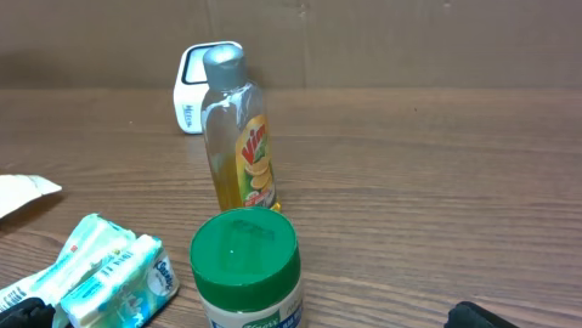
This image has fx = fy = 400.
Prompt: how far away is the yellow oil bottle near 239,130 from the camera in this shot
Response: Depth: 30.0 cm.

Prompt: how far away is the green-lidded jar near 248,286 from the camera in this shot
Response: Depth: 20.6 cm.

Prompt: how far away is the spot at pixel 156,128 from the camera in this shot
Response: Depth: 57.0 cm.

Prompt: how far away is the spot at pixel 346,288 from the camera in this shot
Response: Depth: 29.9 cm.

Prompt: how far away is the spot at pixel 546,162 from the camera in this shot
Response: Depth: 41.7 cm.

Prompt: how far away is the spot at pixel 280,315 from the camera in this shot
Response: Depth: 22.7 cm.

